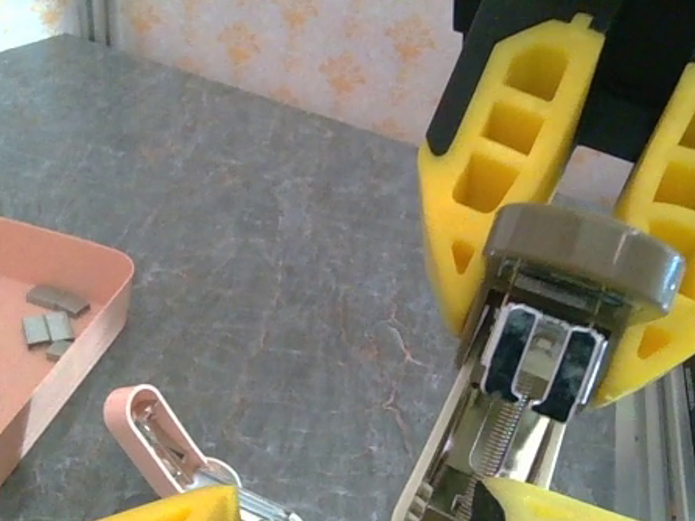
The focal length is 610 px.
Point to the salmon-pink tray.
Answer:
[92, 302]

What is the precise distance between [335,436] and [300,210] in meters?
0.24

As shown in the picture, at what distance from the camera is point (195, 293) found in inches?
16.76

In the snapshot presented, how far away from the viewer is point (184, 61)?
2.677ft

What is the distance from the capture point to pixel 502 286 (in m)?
0.11

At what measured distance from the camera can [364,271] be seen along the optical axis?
1.586ft

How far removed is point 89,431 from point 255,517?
0.10 m

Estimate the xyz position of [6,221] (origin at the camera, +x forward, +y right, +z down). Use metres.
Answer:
(0.380, -0.212, -0.024)

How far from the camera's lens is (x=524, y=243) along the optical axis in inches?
3.38

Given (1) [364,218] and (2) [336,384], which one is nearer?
(2) [336,384]

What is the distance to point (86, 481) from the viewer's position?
297mm

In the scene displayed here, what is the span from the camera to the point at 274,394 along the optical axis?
364mm

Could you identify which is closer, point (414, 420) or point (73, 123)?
point (414, 420)

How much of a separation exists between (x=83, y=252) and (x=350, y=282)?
0.19 metres

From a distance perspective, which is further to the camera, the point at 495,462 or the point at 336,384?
the point at 336,384

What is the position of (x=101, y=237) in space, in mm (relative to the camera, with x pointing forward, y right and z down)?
(457, -184, -17)

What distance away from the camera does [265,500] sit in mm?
305

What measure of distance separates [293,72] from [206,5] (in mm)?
134
